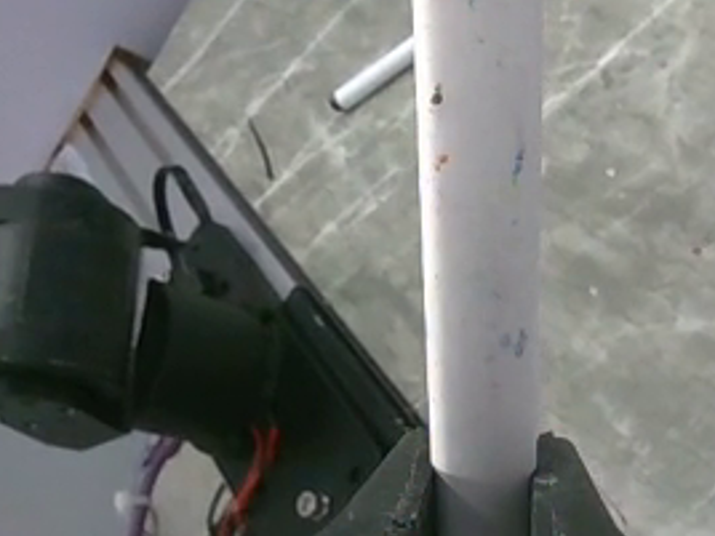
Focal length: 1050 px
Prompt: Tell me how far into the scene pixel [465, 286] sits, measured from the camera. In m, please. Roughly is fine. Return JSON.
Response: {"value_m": 0.11}

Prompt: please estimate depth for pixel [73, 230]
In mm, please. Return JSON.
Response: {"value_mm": 384}

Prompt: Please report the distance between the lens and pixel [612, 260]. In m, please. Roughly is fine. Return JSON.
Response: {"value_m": 0.36}

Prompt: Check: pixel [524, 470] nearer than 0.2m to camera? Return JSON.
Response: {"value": true}

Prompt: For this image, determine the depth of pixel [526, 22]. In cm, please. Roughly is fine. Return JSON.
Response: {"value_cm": 10}

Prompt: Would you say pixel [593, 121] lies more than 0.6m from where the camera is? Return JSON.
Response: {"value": false}

